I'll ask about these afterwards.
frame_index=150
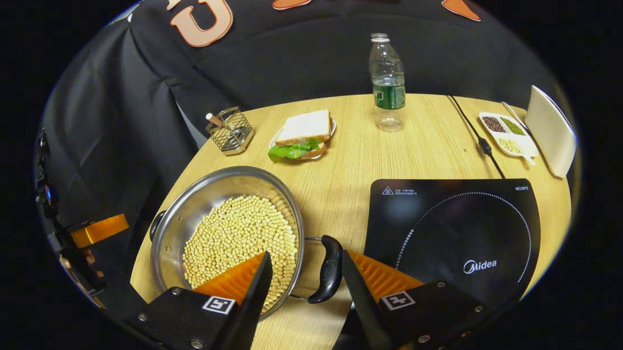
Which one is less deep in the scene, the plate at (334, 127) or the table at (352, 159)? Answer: The table.
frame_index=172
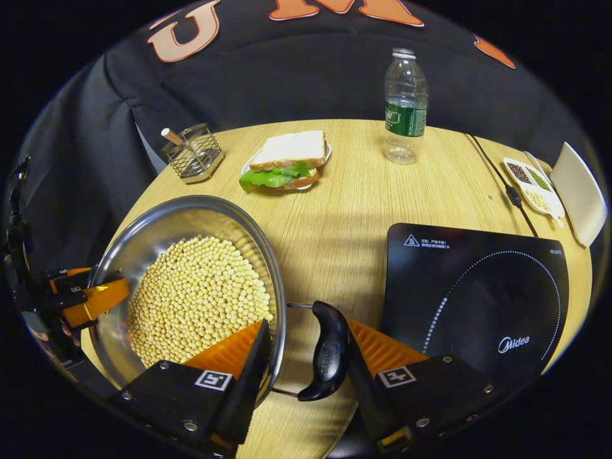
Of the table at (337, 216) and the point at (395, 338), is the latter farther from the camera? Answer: No.
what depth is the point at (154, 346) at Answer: 14.6 cm.
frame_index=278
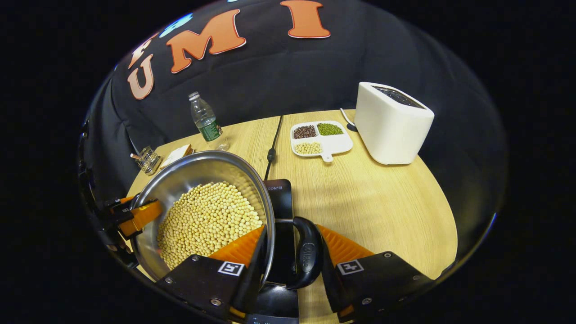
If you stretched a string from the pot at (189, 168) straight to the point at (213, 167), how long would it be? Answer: 5.4 cm.
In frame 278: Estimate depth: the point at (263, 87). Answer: 49.1 cm.
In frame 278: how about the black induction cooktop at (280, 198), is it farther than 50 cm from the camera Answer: No.
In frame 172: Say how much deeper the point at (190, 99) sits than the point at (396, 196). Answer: 20.3 cm.
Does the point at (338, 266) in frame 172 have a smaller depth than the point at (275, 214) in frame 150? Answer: Yes.
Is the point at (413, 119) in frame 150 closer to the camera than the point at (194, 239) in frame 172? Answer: No.
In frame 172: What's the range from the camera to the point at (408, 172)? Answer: 28.3 cm.
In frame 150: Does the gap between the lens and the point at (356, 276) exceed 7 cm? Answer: Yes.
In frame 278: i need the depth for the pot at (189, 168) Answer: 21.2 cm.
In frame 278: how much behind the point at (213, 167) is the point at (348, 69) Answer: 19.4 cm.
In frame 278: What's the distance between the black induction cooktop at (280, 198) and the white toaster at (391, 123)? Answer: 24.1 cm.
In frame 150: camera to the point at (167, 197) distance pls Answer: 40.8 cm.
